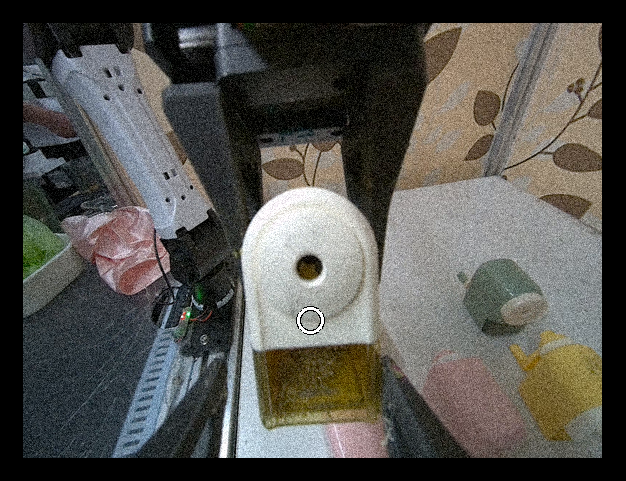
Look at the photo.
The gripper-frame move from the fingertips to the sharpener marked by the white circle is 0 centimetres right, 3 centimetres up and 0 centimetres forward.
